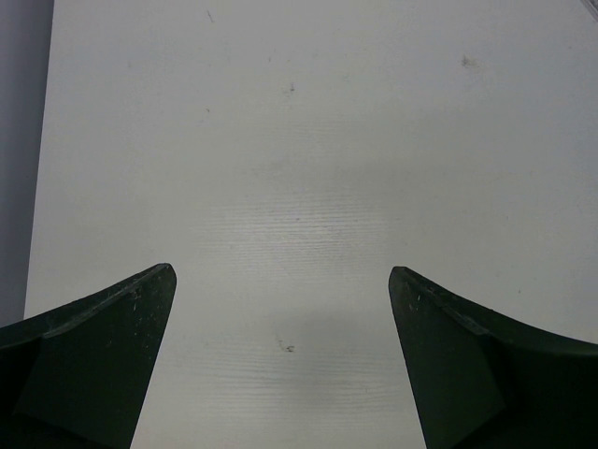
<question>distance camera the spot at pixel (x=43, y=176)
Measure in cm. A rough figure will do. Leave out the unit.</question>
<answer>40</answer>
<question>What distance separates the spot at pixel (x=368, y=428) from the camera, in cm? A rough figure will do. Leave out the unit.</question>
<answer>35</answer>
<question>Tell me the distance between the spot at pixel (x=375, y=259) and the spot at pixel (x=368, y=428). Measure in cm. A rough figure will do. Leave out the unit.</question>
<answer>16</answer>
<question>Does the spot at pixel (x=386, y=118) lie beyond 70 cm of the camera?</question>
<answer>No.</answer>
